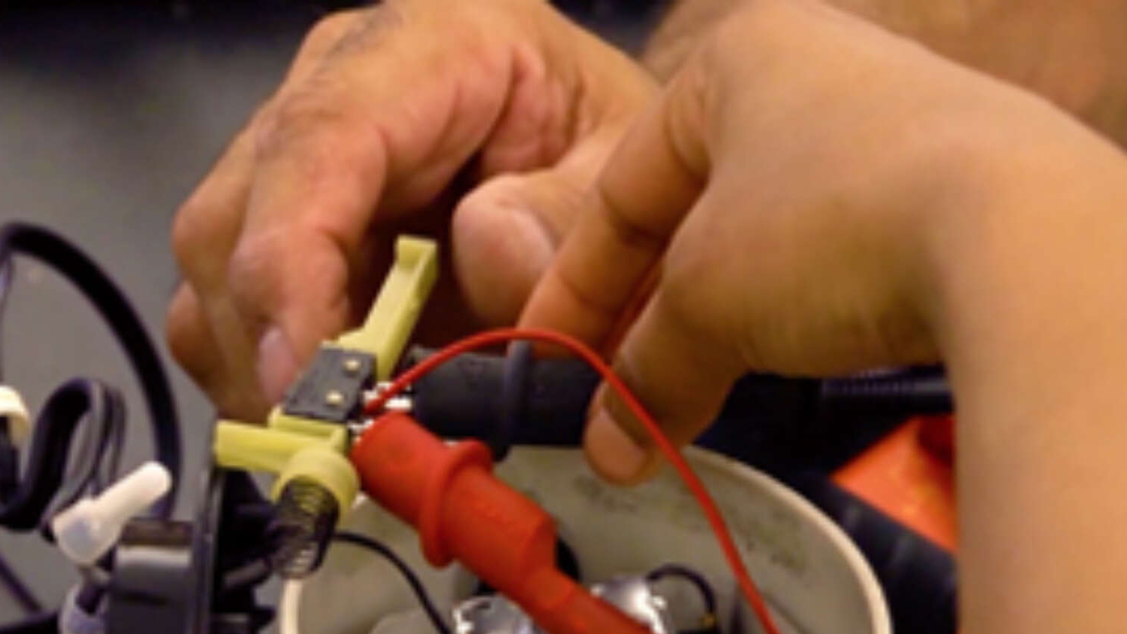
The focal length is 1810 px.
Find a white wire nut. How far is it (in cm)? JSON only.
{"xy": [108, 513], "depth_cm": 33.6}
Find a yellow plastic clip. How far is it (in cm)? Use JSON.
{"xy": [321, 436], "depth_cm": 31.8}
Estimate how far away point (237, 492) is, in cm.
31.5
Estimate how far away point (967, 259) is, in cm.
24.5
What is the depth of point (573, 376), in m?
0.350
